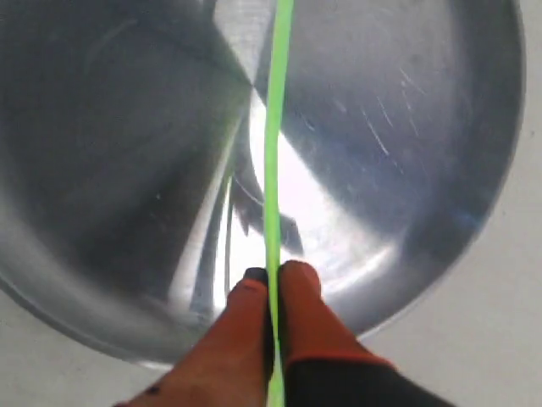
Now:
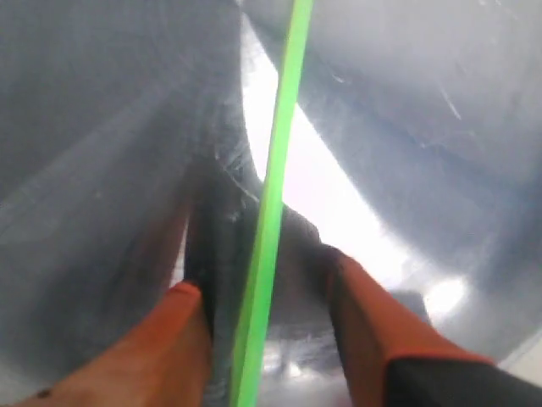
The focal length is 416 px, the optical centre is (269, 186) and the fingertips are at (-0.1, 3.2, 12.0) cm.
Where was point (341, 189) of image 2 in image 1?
[313, 194]
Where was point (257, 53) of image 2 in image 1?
[261, 110]
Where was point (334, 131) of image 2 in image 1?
[308, 160]
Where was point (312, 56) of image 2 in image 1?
[295, 113]
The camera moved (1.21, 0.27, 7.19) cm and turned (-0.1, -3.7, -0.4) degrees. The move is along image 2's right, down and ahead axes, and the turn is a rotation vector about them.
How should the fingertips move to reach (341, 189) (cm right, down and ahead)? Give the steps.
Match in image 1: (313, 194)
Lens distortion: small
Corrected for the turn = (313, 194) rotated by (0.1, 3.7, 0.4) degrees = (340, 194)
Shift in y = 194 - 189 = 5 px, too small to triangulate
Estimated depth ≈ 12.3 cm
Right of the camera = (x - centre x) * depth / focal length = (341 - 269) * 12.3 / 416 = 2.1 cm
Down from the camera = (y - centre y) * depth / focal length = (189 - 186) * 12.3 / 416 = 0.1 cm
Offset = (right, down, depth) - fingertips = (2.1, 0.1, 12.3) - (-0.1, 3.2, 12.0) = (2.2, -3.1, 0.3) cm
If I closed now, would that point be between the fingertips? no
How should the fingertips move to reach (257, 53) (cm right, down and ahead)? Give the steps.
Match in image 1: (261, 110)
Lens distortion: small
Corrected for the turn = (261, 110) rotated by (0.1, 3.7, 0.4) degrees = (288, 109)
Shift in y = 109 - 53 = 56 px
Pixels from centre = 109 - 186 = -77 px
Depth = (focal length * move down - pixels from centre * move ahead) / shift = (416 * 0.27 - (-77) * 7.19) / 56 = (112.32 - (-553.63)) / 56 = 665.95 / 56 = 11.9 cm
Right of the camera = (x - centre x) * depth / focal length = (257 - 269) * 11.9 / 416 = -0.3 cm
Down from the camera = (y - centre y) * depth / focal length = (53 - 186) * 11.9 / 416 = -3.8 cm
Offset = (right, down, depth) - fingertips = (-0.3, -3.8, 11.9) - (-0.1, 3.2, 12.0) = (-0.2, -7.0, -0.1) cm
If I closed now, would that point be between the fingertips? no
